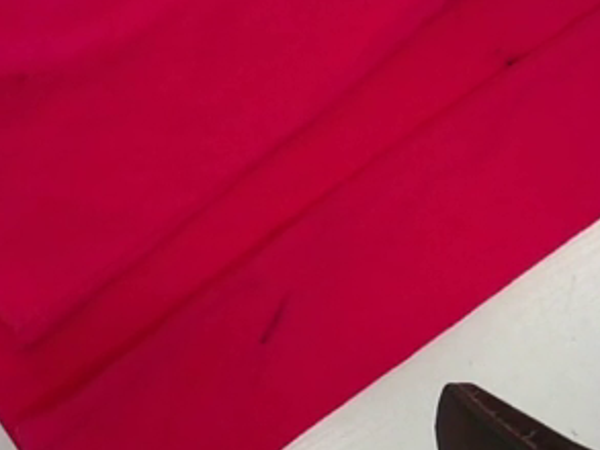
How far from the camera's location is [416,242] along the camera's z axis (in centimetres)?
36.1

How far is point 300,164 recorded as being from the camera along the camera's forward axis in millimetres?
349

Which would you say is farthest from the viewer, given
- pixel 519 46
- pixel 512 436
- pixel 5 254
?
pixel 519 46

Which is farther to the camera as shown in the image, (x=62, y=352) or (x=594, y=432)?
(x=594, y=432)

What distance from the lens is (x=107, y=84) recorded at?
1.072 feet

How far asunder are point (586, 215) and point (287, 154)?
0.148 metres

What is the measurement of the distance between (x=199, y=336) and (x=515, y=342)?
0.490ft

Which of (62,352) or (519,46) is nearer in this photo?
(62,352)

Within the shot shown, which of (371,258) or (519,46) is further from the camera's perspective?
(519,46)

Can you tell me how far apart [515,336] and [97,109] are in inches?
8.39

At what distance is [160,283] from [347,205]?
88 mm

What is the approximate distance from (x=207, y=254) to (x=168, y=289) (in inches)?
0.86

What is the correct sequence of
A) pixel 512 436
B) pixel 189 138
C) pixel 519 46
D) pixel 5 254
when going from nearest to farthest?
pixel 512 436, pixel 5 254, pixel 189 138, pixel 519 46

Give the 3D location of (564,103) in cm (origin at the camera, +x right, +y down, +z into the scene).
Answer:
(12.2, -5.6, 38.8)

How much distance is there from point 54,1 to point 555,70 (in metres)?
0.227

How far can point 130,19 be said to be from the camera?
33.1 cm

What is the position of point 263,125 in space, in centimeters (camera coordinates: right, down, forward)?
(-1.6, -4.1, 34.4)

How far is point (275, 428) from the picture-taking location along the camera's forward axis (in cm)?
33.6

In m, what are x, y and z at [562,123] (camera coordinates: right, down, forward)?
(0.121, -0.046, 0.387)

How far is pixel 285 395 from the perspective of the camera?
338mm

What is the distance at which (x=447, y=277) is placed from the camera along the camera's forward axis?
1.197 ft

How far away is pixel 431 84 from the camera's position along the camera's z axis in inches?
14.54

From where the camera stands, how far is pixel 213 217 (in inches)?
13.22
